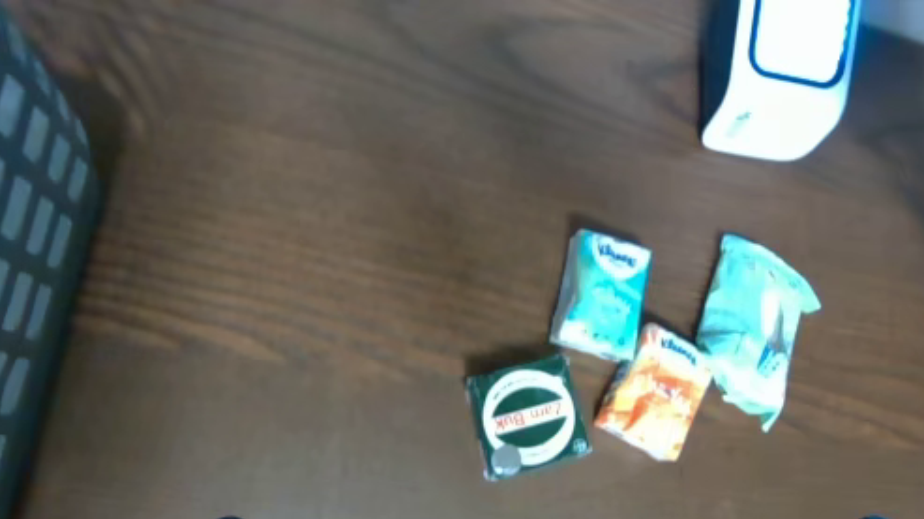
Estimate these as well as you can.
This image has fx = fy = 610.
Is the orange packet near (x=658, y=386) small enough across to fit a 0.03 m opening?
No.
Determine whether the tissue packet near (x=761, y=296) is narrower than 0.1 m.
Yes.
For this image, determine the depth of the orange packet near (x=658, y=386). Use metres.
Looks like 0.376 m.
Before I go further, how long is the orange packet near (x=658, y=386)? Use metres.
My estimate is 0.075 m.
